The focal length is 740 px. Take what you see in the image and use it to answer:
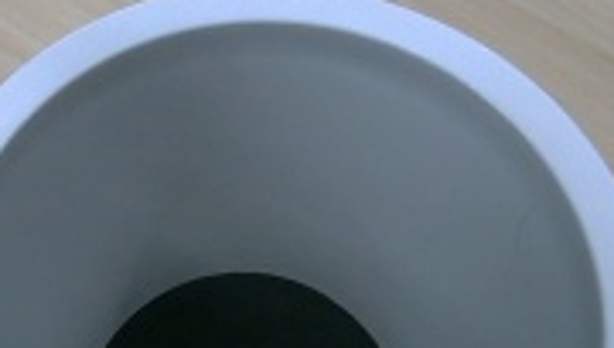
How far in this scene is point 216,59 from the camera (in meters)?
0.096

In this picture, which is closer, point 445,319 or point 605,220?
point 605,220

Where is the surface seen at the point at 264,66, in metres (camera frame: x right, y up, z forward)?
(-0.006, 0.014, 0.098)

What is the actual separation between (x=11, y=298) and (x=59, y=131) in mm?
23

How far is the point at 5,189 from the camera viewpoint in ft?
0.281

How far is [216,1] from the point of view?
92mm

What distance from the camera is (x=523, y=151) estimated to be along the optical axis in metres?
0.091

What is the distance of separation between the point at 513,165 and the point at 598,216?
0.011 metres

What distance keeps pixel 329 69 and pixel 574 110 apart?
14.8 cm

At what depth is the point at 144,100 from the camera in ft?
0.318

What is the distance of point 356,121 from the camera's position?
104 mm

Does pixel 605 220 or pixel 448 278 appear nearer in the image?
pixel 605 220

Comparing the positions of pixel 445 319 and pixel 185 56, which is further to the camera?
pixel 445 319

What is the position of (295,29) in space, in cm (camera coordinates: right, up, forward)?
(-0.2, 1.7, 9.4)

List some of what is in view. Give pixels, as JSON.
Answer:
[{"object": "cup", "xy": [243, 134]}]

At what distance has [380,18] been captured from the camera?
94 millimetres

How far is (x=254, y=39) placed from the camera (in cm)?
9.5

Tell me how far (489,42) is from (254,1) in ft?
0.514
